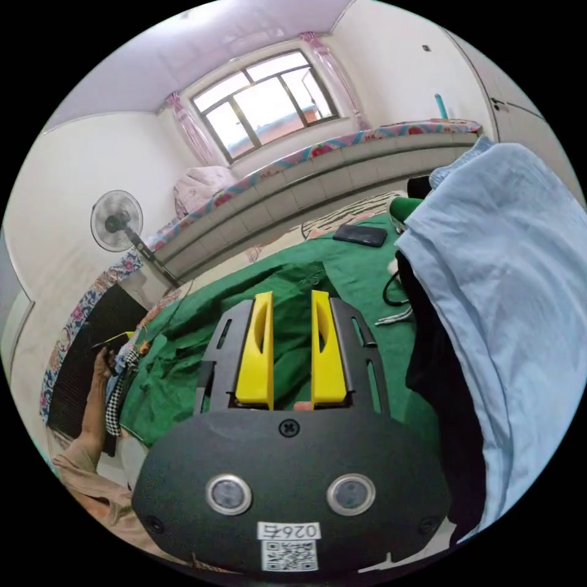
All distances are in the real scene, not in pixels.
From the point at (389, 378) to the point at (347, 158) it is 57.2 in.
The point at (362, 192) lies at a distance from the point at (373, 275) of about 45.9 in.
Straight-line distance, the point at (428, 332) to the point at (275, 163): 54.9 in.
